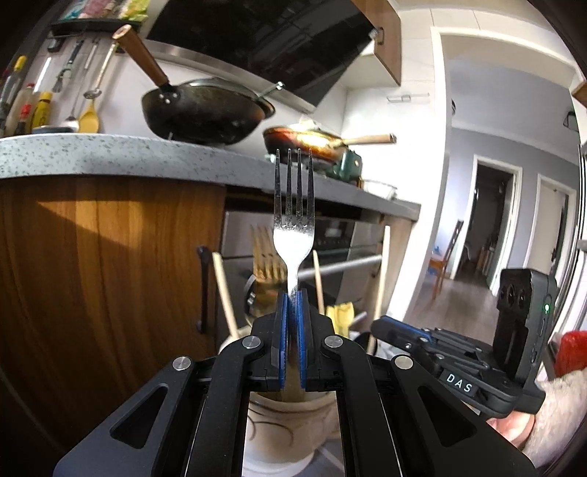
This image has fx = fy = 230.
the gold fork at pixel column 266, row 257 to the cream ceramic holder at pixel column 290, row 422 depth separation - 50 millimeters.
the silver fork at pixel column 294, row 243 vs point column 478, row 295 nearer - The silver fork at pixel column 294, row 243.
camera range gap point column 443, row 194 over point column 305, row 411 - 940 millimeters.
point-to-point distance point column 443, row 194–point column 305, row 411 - 1299 millimeters.
